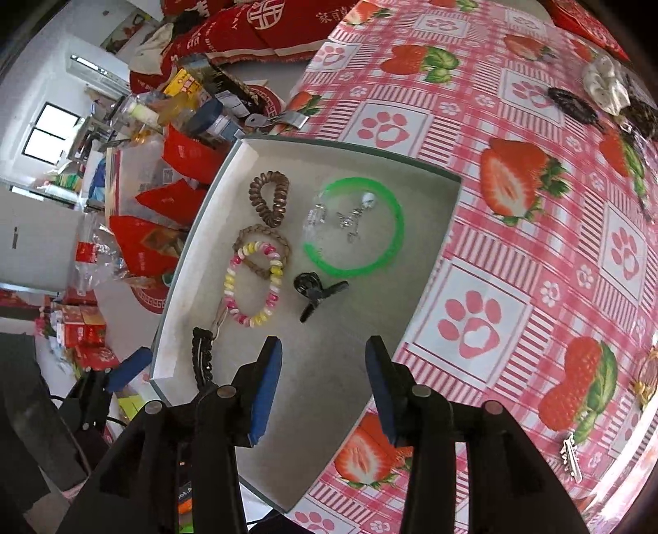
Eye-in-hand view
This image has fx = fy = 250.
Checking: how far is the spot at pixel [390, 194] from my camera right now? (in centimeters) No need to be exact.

~17 centimeters

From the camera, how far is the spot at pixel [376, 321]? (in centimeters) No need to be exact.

~17 centimeters

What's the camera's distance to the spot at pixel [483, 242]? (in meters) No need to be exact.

~0.15 meters

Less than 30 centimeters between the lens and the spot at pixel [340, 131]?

yes

